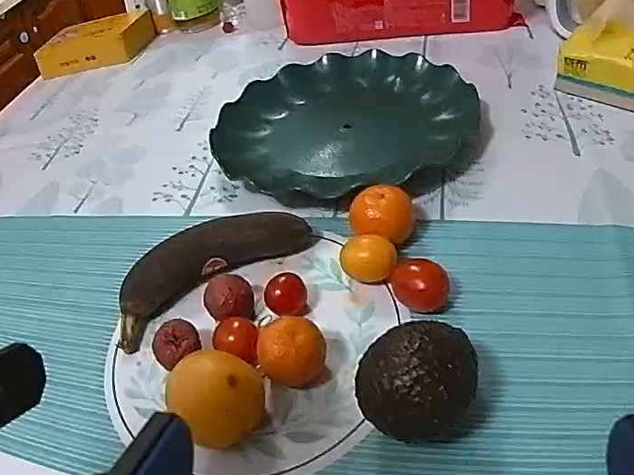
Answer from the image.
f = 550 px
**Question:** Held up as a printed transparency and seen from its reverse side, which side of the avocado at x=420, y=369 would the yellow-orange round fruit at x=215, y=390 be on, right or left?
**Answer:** Right.

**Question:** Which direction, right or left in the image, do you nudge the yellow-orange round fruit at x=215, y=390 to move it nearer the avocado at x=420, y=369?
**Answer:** Right.

